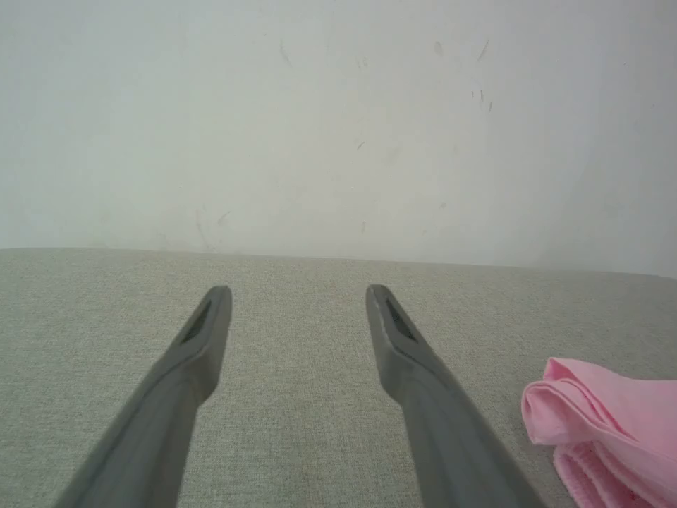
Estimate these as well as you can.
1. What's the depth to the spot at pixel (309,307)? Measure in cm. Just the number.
33
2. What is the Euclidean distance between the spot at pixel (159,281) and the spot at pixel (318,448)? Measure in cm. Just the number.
24
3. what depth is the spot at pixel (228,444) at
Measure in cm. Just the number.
20
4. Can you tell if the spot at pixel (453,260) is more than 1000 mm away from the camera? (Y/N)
N.
